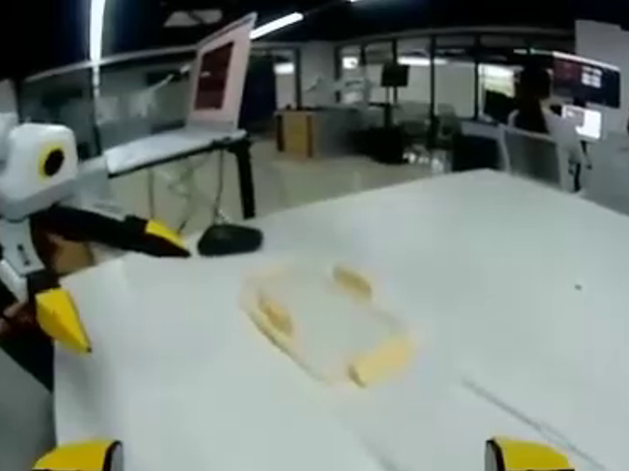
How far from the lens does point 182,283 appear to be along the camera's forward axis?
43.9cm

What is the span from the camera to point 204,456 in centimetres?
20.6

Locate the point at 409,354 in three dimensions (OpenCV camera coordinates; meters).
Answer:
(0.087, 0.106, 0.303)

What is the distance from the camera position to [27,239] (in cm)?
20.6

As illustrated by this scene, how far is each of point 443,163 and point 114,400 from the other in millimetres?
4891

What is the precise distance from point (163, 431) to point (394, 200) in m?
0.637

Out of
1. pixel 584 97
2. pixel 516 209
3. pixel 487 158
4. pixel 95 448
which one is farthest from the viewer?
pixel 487 158

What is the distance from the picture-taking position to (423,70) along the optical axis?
16.393 ft

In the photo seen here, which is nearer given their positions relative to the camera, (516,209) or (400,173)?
(516,209)

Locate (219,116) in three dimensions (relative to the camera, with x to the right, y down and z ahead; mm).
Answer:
(-196, -255, 708)

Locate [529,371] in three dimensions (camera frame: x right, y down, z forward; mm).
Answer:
(198, 118, 267)

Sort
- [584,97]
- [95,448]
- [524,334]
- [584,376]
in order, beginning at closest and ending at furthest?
[95,448] → [584,376] → [524,334] → [584,97]

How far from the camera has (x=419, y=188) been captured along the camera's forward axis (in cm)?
84.1

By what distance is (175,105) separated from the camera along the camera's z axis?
5.071 metres

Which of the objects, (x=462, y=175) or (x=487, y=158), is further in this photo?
(x=487, y=158)

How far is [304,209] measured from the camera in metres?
0.707

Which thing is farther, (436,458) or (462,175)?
(462,175)

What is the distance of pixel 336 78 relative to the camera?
5.465 meters

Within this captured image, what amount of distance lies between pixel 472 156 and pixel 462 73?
1.643 meters

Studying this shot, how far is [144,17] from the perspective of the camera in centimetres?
411.7

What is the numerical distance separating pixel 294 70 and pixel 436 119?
7.705 ft

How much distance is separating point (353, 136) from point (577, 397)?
5.148m

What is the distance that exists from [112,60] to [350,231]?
19.085 feet
